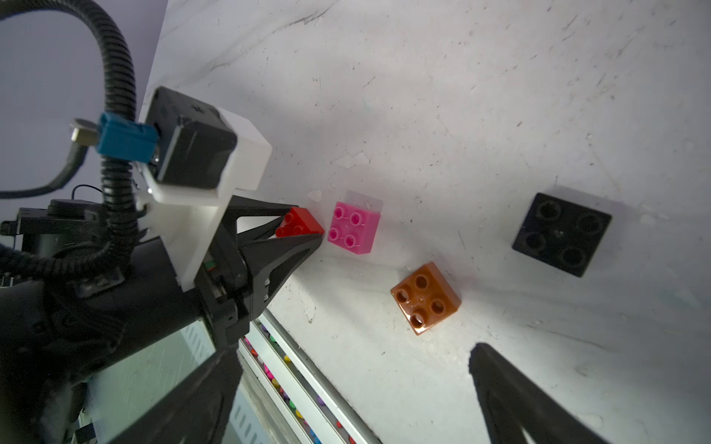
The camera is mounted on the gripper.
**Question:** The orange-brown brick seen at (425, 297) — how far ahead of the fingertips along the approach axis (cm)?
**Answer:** Roughly 5.9 cm.

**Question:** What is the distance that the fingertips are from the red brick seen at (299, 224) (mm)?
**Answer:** Roughly 137 mm.

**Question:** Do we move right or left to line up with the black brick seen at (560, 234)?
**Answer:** Right.

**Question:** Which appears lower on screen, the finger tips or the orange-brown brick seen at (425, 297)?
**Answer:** The finger tips.

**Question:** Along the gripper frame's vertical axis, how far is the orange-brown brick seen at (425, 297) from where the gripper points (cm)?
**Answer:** Down by 2.6 cm.

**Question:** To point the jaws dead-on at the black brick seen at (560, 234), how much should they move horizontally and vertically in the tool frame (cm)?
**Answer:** Right by 10.5 cm, then up by 2.4 cm.

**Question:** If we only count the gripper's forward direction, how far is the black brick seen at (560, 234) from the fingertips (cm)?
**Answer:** Roughly 4.7 cm.

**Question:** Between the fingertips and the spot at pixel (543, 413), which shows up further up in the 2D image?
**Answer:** The fingertips.

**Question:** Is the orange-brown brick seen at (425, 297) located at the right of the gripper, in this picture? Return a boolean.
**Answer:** True

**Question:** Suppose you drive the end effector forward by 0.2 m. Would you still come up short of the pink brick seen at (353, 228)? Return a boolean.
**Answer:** False

